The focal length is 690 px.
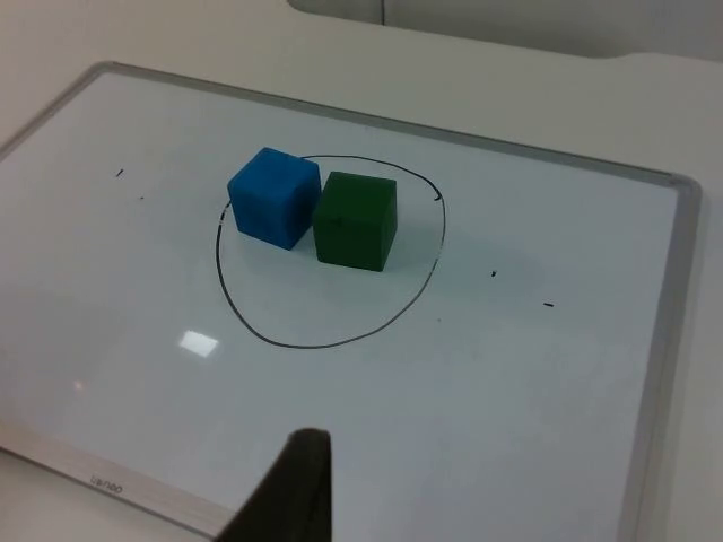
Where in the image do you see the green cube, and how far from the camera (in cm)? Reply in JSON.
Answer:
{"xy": [356, 220], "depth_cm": 46.5}

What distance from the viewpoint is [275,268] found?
0.51 metres

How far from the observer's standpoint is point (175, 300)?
49.4 cm

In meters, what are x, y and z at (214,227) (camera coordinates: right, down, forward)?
(-0.115, -0.050, 0.543)

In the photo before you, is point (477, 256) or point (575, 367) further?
point (477, 256)

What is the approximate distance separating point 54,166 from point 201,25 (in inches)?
10.25

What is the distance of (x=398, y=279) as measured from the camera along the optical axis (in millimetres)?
497

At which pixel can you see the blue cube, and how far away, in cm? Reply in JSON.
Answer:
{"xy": [272, 195], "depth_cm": 48.5}

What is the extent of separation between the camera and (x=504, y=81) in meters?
0.66

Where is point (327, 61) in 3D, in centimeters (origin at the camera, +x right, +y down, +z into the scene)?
(-3.4, -23.3, 70.3)

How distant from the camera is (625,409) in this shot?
0.42m

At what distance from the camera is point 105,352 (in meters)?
0.47

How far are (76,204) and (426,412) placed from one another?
0.34 m

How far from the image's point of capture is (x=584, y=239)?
0.52m

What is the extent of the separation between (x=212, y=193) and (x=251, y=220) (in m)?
0.07

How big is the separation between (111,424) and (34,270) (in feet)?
0.53

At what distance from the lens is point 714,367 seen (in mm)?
439

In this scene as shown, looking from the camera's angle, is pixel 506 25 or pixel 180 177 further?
pixel 506 25

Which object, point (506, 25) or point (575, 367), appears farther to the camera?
point (506, 25)
